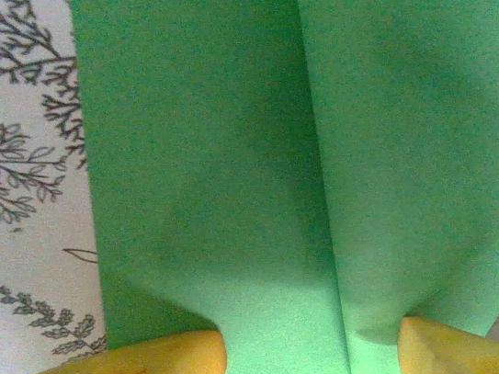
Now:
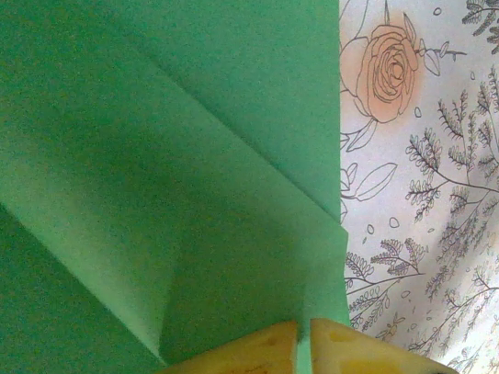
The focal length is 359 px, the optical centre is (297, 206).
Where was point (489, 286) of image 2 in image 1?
out of view
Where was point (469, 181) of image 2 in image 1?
out of view
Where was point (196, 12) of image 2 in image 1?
out of view
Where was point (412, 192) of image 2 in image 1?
out of view
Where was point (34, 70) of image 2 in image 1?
out of view
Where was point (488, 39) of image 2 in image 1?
out of view
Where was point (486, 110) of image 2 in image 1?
out of view
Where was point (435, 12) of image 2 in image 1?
out of view
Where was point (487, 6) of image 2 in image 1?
out of view
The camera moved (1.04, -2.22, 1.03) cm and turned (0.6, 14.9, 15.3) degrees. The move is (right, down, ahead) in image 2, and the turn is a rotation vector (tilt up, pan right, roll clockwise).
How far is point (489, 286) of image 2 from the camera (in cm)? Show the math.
Match in image 1: out of view, so can't triangulate
Depth ≈ 21.8 cm
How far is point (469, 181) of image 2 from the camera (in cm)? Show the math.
Match in image 1: out of view, so can't triangulate
Depth ≈ 15.6 cm
